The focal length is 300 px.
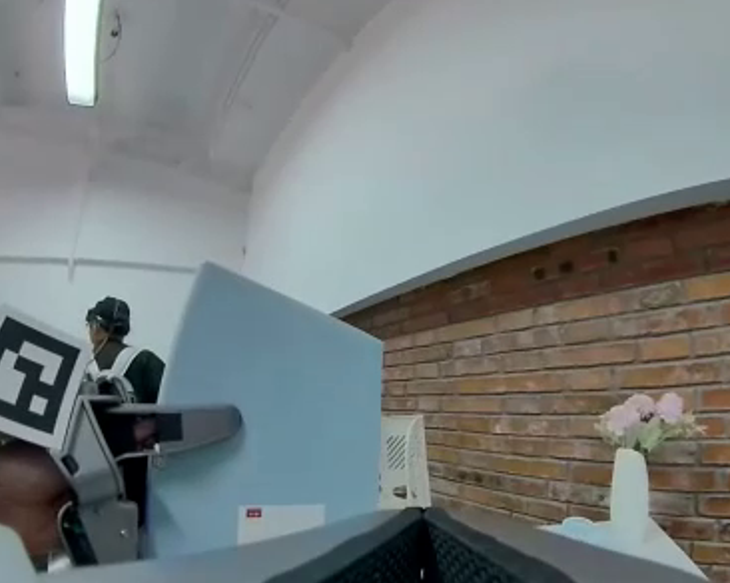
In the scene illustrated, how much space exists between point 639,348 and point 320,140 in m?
1.79

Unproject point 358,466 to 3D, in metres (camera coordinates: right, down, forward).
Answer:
(-0.013, 0.184, 0.287)

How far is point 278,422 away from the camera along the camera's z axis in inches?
9.99

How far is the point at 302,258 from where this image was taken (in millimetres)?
1665

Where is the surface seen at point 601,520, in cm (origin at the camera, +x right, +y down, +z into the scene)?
(54.5, 51.8, 42.8)

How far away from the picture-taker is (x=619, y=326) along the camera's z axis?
0.52 metres

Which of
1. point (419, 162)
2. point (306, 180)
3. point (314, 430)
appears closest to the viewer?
point (314, 430)

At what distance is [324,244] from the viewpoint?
4.806 feet

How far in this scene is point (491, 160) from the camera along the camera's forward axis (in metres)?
0.75

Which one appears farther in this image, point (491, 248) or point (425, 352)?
point (425, 352)

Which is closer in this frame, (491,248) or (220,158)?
(491,248)

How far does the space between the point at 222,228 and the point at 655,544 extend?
128.35 inches

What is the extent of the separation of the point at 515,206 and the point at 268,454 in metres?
0.70

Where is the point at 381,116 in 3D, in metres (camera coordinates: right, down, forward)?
(0.048, -0.731, 1.232)

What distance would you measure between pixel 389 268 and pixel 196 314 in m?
0.81

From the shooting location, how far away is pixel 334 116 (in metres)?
1.63

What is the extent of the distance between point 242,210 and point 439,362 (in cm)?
261.6

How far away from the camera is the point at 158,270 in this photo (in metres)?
2.36

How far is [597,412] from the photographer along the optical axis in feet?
1.69

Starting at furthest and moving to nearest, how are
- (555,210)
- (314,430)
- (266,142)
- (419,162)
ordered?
(266,142) > (419,162) > (555,210) > (314,430)

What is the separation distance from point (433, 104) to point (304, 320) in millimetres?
991

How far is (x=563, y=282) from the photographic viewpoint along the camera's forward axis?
656 mm
